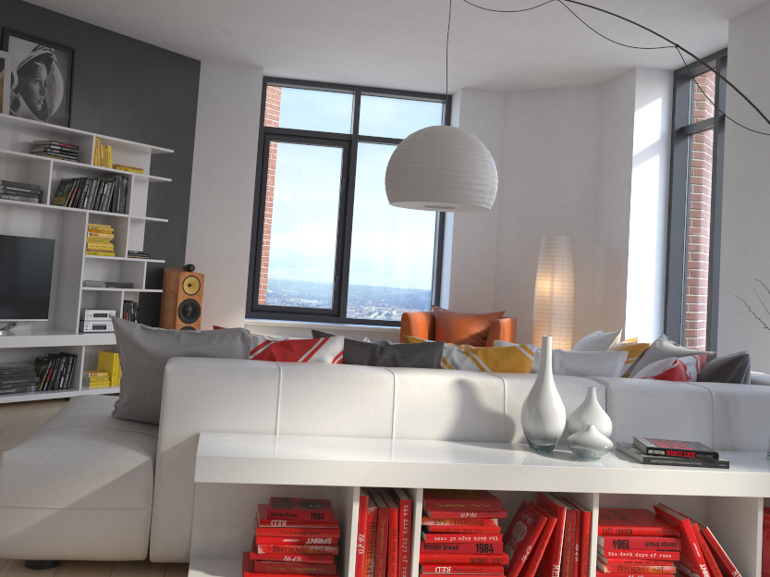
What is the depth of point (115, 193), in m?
6.677
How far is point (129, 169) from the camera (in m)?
6.790
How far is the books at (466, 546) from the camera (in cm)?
275.0
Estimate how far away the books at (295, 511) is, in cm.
270.1
